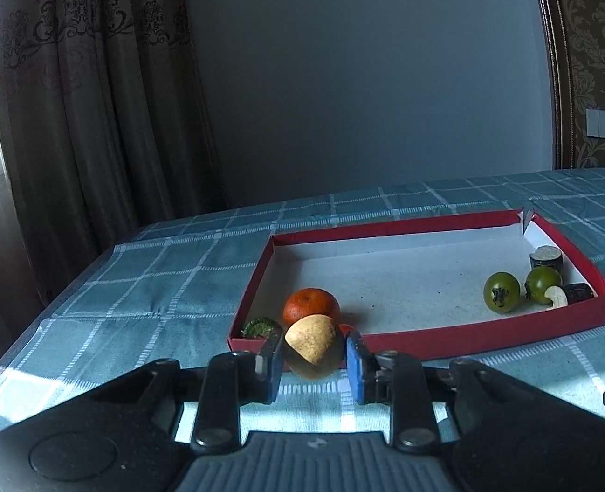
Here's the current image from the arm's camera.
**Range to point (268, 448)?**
5.7cm.

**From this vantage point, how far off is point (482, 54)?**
88.6cm.

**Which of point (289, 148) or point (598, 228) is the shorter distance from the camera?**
Point (598, 228).

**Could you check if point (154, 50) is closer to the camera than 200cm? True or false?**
True.

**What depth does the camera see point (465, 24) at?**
86.2cm.

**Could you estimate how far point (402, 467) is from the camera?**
5.1cm.

